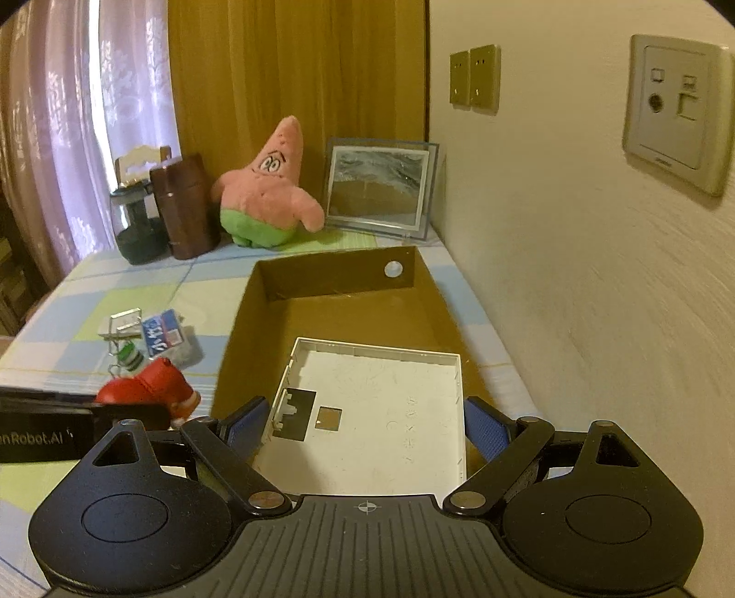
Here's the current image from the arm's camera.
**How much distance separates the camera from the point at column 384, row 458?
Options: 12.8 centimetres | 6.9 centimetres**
12.8 centimetres

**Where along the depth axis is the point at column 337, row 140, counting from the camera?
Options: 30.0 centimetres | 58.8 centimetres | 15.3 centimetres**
58.8 centimetres

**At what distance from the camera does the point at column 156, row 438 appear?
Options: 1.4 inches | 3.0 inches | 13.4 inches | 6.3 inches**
3.0 inches

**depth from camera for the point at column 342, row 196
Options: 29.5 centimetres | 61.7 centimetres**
61.7 centimetres

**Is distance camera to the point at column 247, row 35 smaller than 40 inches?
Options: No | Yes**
Yes

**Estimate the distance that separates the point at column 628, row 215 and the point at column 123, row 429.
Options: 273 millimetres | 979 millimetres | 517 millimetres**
273 millimetres

